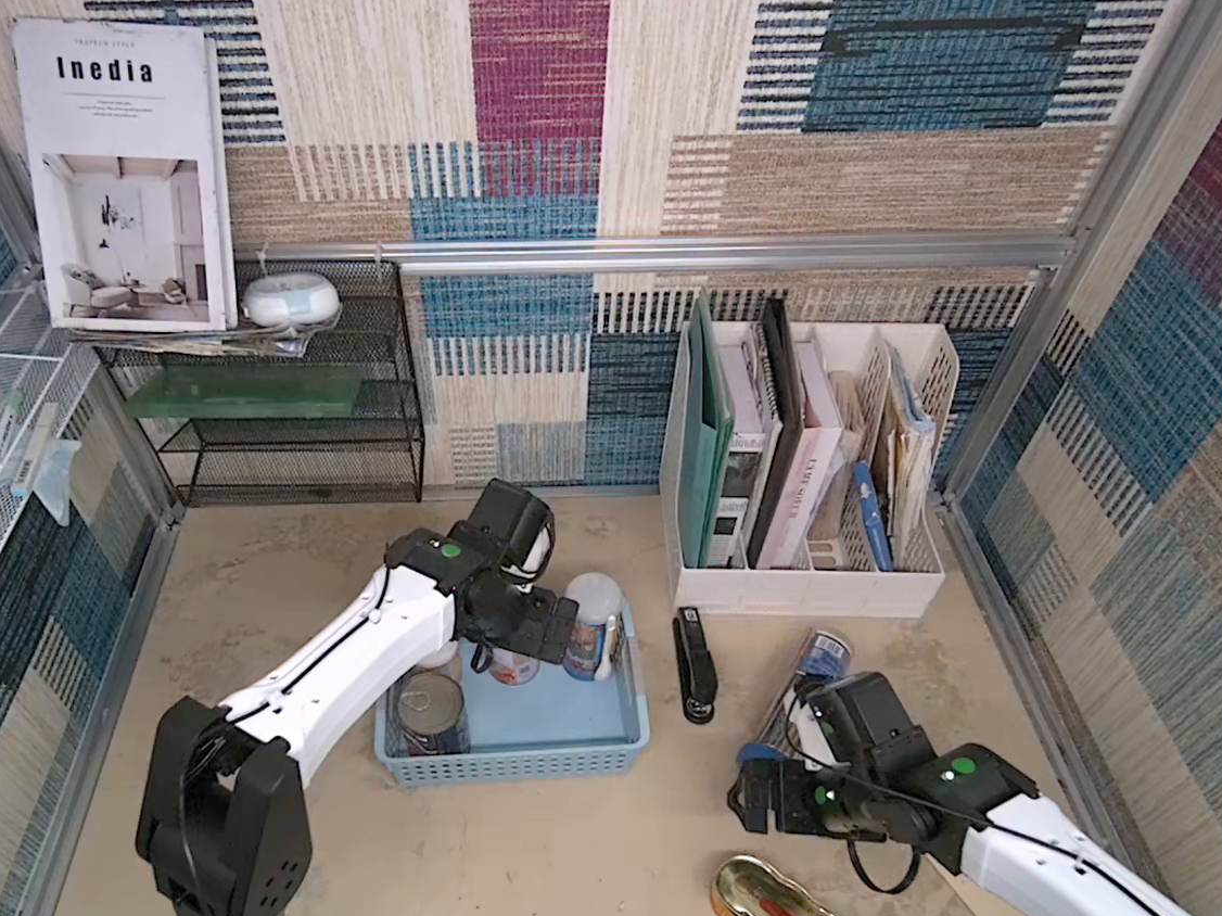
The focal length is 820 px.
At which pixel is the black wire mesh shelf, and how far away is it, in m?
(371, 455), 1.214 m
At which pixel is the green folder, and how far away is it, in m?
(707, 420), 0.864 m
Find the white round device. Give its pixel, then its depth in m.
(305, 297), 0.883 m
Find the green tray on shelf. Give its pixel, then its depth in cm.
(266, 390), 107.3 cm
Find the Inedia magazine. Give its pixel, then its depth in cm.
(131, 156), 78.1 cm
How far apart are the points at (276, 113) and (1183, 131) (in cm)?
91.5
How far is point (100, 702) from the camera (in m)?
1.071
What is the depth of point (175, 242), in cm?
80.4
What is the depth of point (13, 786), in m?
0.900
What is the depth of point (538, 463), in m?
1.241
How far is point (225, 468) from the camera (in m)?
1.215
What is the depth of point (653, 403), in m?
1.162
